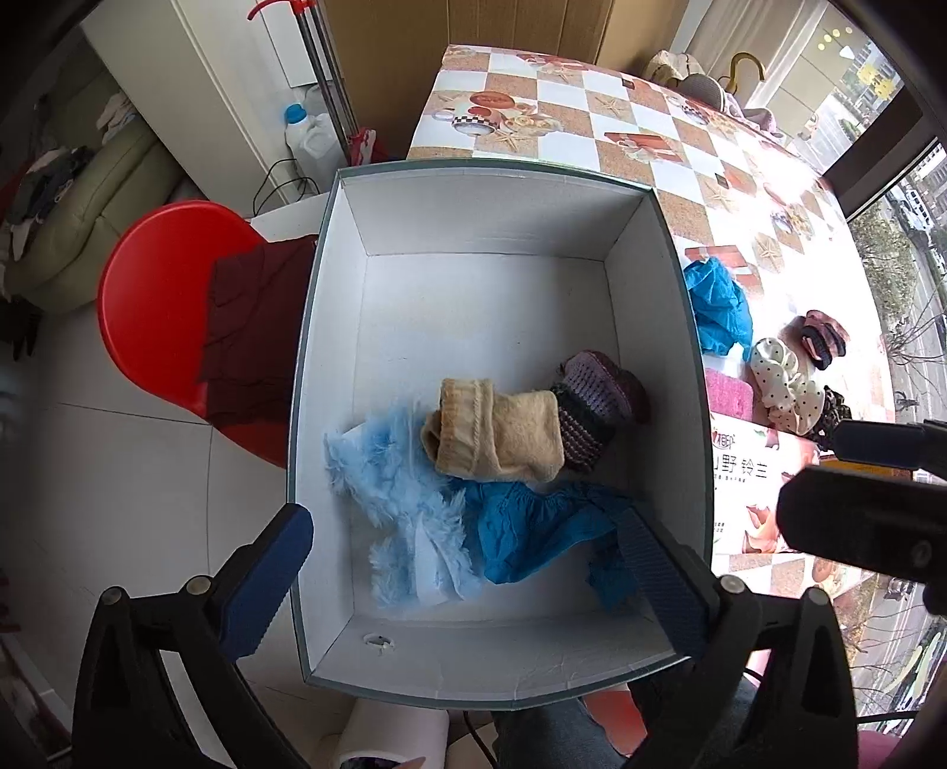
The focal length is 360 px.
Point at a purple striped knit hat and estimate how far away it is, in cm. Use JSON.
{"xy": [595, 408], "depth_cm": 20.8}
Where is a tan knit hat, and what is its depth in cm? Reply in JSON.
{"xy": [497, 435], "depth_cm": 18.2}
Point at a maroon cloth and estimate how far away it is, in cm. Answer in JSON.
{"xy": [248, 331], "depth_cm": 50.2}
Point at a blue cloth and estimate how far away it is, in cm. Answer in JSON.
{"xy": [532, 526], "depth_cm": 21.7}
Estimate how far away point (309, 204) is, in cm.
69.9
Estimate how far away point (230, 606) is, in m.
0.058
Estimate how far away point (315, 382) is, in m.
0.174
